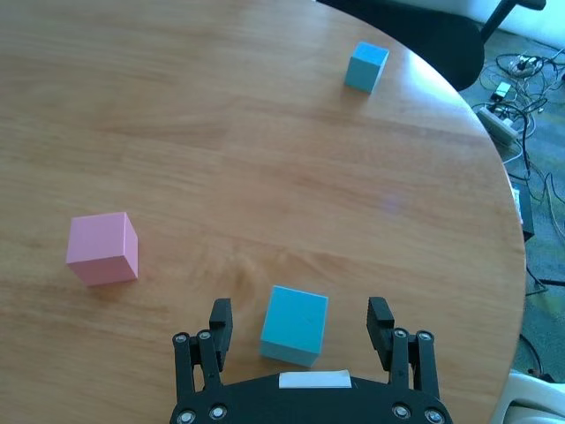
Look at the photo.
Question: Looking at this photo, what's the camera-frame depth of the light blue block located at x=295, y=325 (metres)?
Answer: Around 0.172m.

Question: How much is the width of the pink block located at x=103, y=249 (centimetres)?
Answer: 4.1cm wide.

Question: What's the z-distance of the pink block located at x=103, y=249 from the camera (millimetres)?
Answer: Roughly 189mm.

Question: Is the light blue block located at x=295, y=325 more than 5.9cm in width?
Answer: no

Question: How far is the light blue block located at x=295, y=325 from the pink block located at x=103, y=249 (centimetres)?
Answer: My estimate is 11.2cm.

